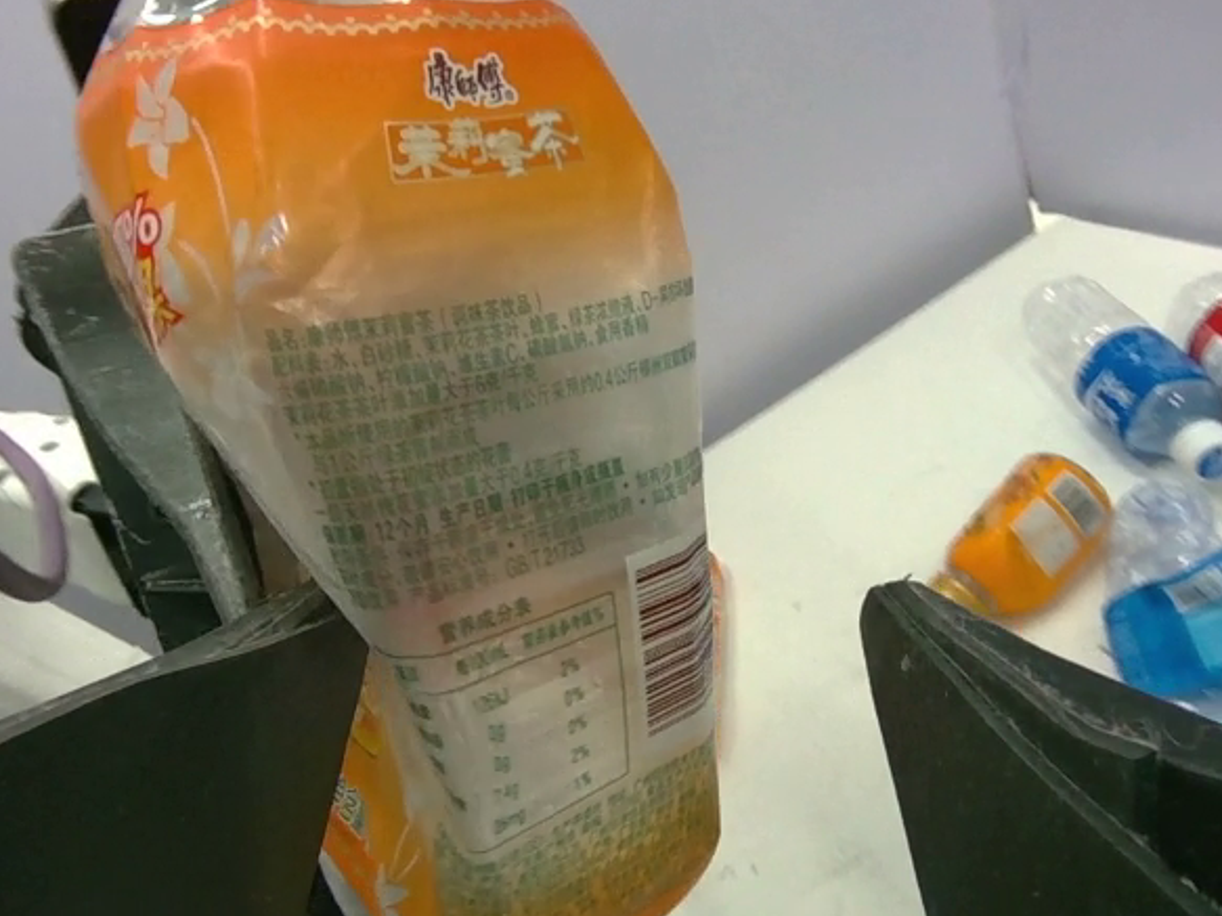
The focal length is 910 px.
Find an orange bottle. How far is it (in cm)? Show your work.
Pixel: (1028, 539)
Edge pixels: (981, 506), (1071, 582)
Size in the image = sqrt((1071 - 981)^2 + (582 - 506)^2) = 118 px
Physical size ≈ 6.5 cm
Distance = focal length * physical size / size in the image = 910 * 6.5 / 118 = 50.1 cm
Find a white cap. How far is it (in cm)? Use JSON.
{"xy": [1208, 449], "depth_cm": 51.5}
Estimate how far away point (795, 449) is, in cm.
75.7
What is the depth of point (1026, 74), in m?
0.80
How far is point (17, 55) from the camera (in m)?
0.56
